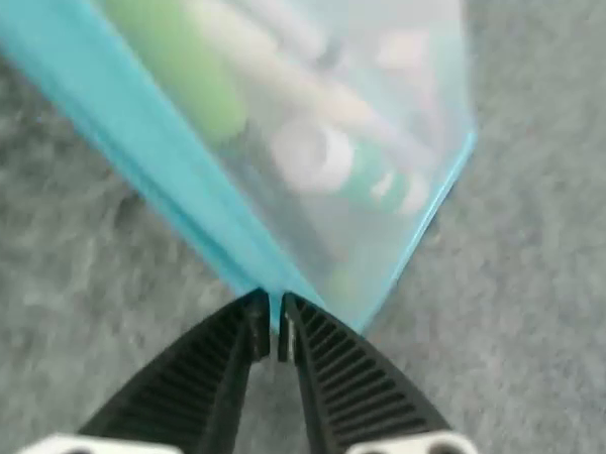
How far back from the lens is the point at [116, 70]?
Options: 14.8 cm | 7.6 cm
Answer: 14.8 cm
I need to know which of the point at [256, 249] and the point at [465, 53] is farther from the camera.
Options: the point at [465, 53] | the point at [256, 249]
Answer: the point at [465, 53]
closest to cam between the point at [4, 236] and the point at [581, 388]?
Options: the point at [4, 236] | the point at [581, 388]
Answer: the point at [4, 236]
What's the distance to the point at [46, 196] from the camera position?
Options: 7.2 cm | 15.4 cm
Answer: 15.4 cm
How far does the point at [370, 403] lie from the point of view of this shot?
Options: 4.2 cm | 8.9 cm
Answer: 8.9 cm
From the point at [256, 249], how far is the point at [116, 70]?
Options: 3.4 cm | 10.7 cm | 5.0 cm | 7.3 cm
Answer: 7.3 cm
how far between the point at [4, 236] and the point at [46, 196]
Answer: 1.8 cm
